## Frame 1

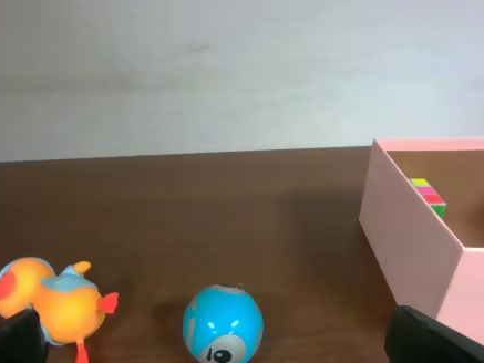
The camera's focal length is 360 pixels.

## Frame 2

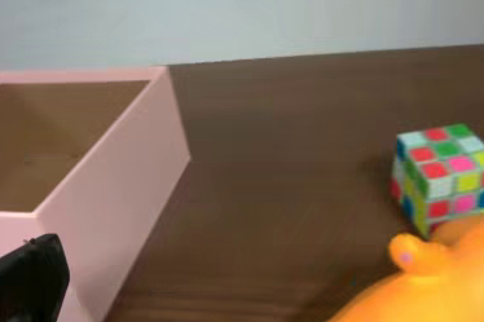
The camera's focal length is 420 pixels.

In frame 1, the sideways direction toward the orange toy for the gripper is left.
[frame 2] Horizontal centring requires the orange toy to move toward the left.
